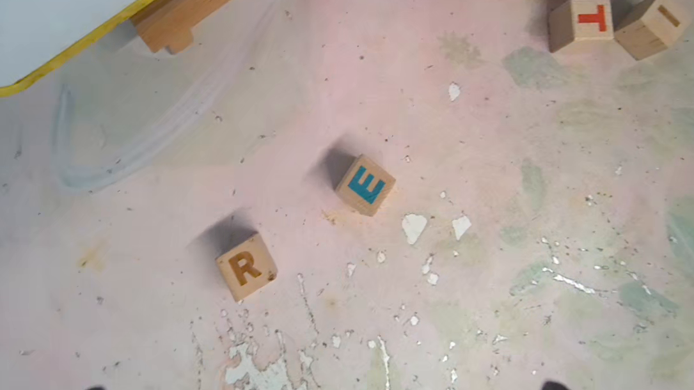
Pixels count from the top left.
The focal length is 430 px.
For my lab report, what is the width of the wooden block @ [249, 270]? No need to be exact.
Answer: 3 centimeters
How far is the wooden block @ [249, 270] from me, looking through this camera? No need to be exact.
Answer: 28 centimeters
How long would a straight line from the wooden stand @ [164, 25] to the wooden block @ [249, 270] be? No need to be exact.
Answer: 15 centimeters
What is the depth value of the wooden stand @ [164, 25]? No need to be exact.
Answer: 26 centimeters
